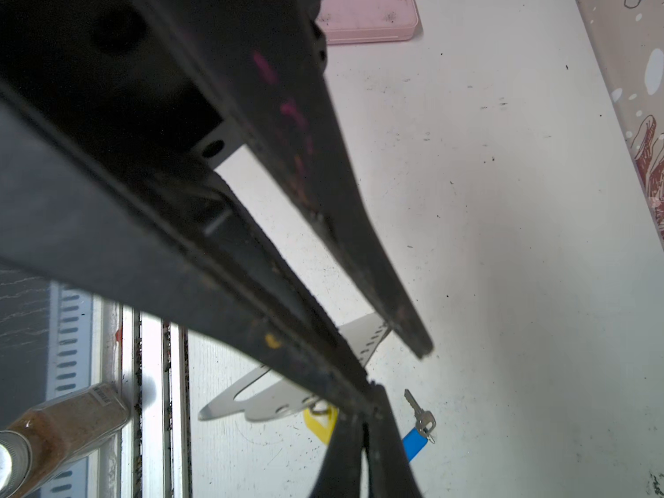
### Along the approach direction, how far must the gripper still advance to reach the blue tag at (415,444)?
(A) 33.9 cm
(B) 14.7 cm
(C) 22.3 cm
B

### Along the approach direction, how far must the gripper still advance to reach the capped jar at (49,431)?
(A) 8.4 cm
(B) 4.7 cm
A

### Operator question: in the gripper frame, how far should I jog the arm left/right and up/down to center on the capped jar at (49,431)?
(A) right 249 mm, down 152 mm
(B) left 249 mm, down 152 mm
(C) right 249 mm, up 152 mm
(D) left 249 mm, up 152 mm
B

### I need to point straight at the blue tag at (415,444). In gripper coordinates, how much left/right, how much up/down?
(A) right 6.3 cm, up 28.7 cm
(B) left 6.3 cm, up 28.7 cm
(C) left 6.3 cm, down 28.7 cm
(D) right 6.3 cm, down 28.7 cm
D

